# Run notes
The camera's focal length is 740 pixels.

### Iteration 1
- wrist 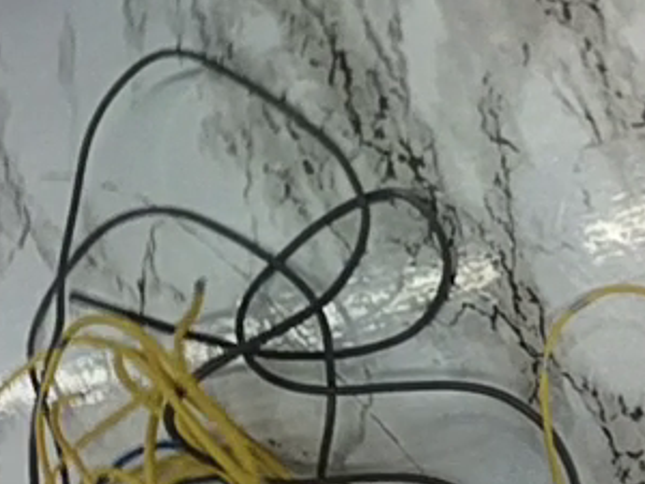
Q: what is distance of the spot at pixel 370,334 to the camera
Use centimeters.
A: 15.8 centimeters
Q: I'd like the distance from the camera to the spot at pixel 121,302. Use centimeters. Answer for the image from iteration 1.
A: 17.6 centimeters
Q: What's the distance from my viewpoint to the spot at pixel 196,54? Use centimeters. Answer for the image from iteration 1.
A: 17.2 centimeters

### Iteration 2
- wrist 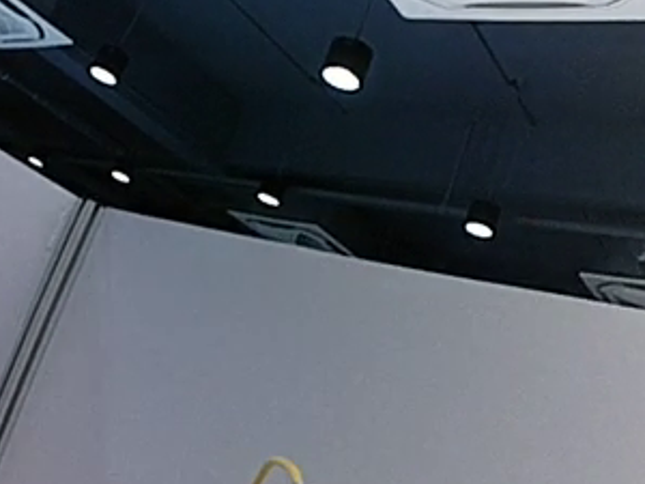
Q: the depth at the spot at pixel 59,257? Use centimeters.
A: 97.2 centimeters
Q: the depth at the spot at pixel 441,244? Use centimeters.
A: 337.2 centimeters
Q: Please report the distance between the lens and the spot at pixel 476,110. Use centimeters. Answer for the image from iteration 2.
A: 297.5 centimeters
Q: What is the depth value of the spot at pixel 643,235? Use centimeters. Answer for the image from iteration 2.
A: 281.8 centimeters

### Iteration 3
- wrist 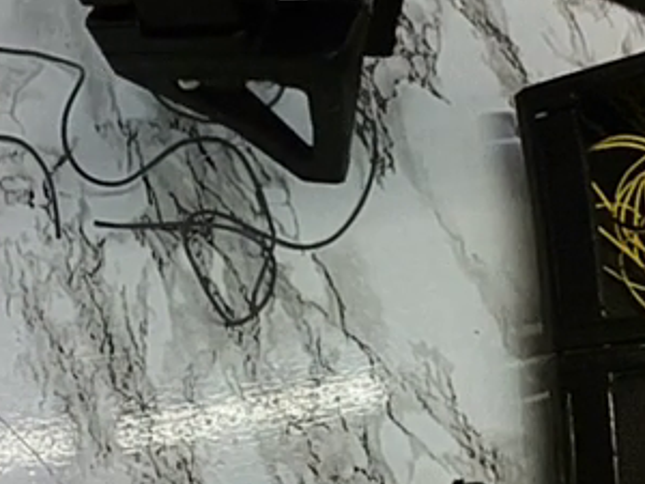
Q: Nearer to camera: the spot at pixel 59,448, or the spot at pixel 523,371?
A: The spot at pixel 59,448
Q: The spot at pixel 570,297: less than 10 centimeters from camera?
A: No
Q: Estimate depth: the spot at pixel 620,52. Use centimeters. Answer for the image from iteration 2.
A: 244.8 centimeters
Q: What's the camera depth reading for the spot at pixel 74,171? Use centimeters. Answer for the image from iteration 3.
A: 28.7 centimeters
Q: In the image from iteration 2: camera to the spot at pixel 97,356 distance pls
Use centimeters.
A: 88.4 centimeters
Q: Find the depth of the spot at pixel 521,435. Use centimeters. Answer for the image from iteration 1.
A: 14.8 centimeters
